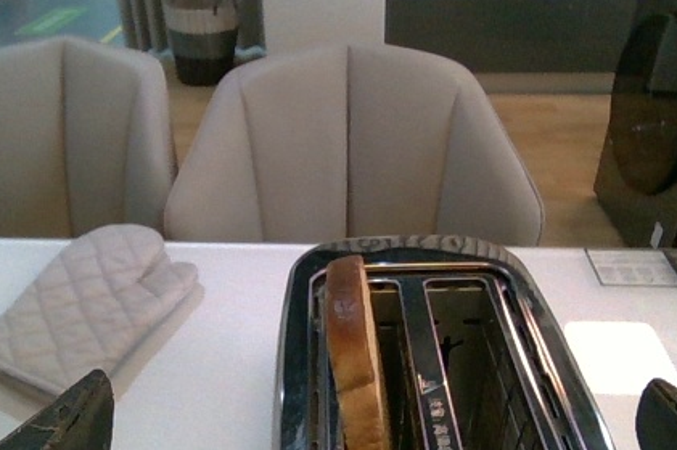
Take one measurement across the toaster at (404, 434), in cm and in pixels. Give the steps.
True size ≈ 14.8 cm
Opposite edges: (278, 438), (607, 429)
Apparent size = √((607 − 278)² + (438 − 429)²) = 329 px
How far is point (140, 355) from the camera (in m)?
0.606
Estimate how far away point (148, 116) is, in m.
0.895
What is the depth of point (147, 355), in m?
0.606
